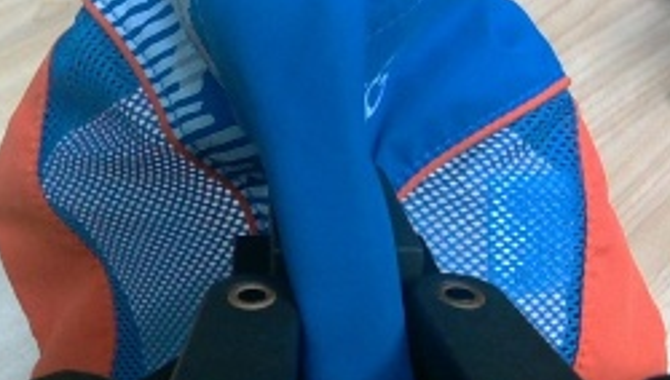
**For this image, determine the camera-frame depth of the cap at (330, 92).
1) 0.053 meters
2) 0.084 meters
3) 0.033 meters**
2

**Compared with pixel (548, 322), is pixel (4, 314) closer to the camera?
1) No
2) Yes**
1

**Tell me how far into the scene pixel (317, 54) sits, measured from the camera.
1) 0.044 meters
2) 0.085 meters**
2

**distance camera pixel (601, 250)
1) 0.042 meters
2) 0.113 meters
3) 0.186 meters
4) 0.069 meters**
2

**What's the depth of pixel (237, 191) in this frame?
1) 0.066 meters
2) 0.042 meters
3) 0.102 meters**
3

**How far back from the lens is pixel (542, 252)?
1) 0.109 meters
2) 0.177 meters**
1

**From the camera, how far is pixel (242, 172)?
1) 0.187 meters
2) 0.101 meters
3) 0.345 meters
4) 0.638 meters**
2

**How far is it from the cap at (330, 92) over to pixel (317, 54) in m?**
0.006 meters.

